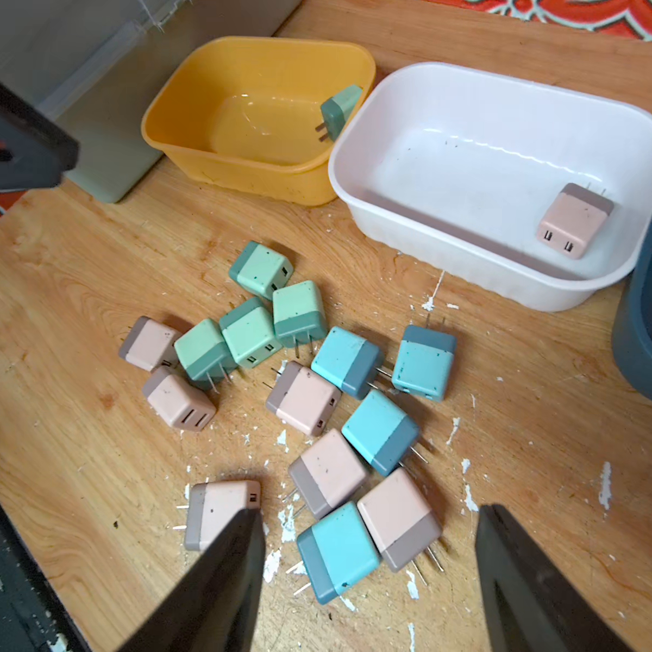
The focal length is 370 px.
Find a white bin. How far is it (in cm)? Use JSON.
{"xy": [462, 148], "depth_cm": 37.7}
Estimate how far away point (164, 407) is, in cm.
28.6
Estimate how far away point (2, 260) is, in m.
0.457
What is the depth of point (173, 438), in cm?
32.0
